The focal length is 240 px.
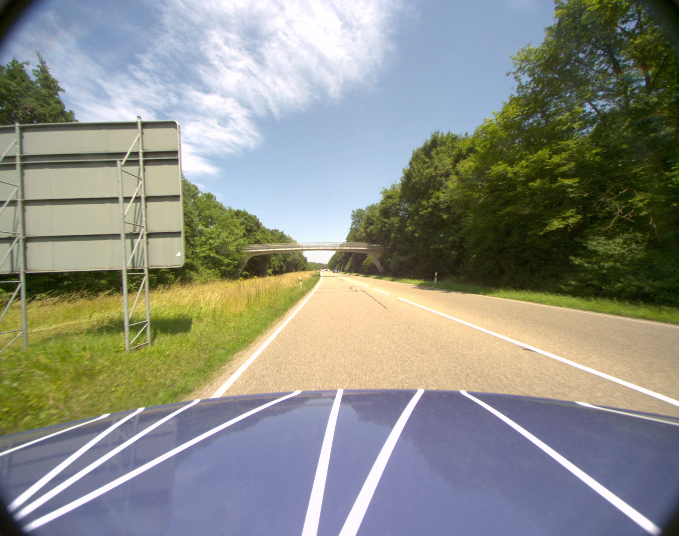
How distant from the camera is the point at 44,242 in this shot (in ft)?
16.5

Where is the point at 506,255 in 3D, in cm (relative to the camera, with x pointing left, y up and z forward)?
(-1136, 105, 1637)

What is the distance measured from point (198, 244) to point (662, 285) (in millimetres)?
35384

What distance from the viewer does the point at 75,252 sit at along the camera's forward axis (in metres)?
5.06

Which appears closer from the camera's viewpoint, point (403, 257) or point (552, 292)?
point (552, 292)

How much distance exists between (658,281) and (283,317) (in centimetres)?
1350

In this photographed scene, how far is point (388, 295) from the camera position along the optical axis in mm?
13969

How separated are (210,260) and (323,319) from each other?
31.5 metres

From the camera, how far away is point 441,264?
2589 centimetres

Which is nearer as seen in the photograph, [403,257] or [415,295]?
[415,295]

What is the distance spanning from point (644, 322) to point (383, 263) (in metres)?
42.4

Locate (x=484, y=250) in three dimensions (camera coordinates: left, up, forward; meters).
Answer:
(-11.10, 1.57, 18.46)

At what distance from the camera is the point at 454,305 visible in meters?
9.98

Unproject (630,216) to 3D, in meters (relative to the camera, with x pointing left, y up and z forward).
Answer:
(-13.26, 2.50, 10.91)

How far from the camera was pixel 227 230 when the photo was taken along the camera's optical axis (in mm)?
39236

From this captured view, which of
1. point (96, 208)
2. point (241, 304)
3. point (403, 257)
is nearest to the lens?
point (96, 208)

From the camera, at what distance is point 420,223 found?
2391cm

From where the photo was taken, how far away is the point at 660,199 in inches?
366

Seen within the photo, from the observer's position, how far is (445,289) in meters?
16.8

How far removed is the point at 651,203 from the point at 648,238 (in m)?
1.41

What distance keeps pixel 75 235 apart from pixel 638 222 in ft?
64.5

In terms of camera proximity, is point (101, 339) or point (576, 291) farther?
point (576, 291)

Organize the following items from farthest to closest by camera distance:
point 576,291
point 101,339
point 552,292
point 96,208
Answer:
point 552,292 > point 576,291 > point 101,339 > point 96,208
